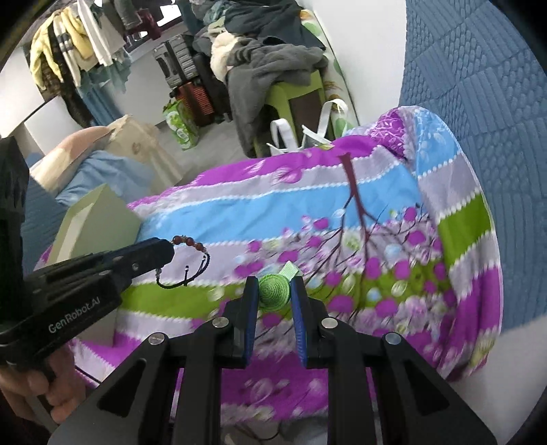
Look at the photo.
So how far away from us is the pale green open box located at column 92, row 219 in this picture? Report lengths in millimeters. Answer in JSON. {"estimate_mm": 226}
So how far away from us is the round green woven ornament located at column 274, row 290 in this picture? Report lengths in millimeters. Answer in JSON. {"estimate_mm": 118}
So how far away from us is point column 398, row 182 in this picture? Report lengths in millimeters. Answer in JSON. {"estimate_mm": 238}
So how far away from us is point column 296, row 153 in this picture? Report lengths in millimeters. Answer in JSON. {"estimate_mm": 327}
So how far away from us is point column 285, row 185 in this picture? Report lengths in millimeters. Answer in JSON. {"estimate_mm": 299}
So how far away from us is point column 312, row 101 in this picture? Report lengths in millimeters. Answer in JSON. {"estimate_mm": 653}
